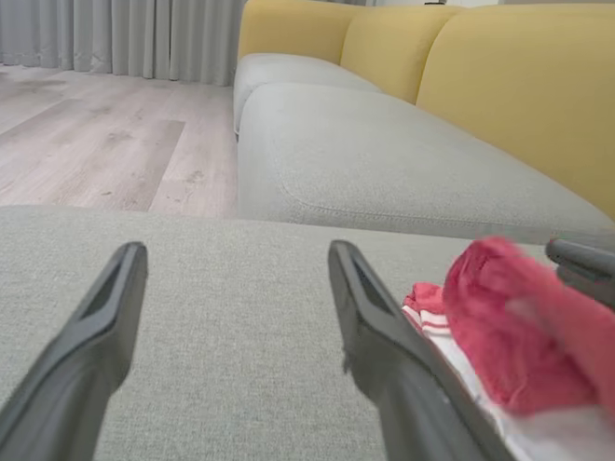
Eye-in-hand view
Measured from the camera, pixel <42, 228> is 38 centimeters away.
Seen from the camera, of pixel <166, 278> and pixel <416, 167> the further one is pixel <416, 167>.
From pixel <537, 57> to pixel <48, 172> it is 141 centimeters.
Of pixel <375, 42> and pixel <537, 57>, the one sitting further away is pixel <375, 42>.
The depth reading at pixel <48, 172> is 140 centimeters.
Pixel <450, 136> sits 103 centimeters from the camera.
